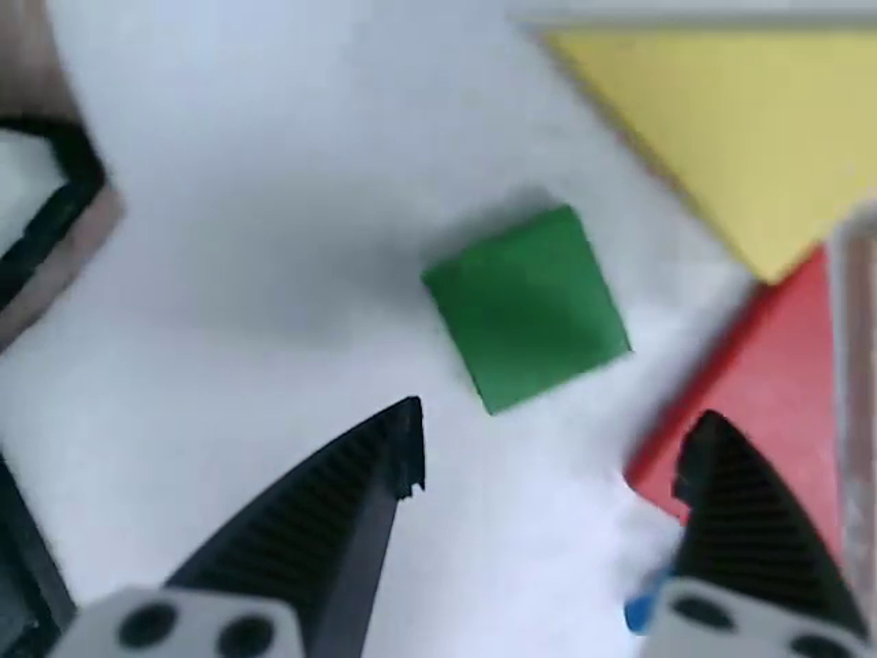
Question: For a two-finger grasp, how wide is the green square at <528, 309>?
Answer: 1.4 inches

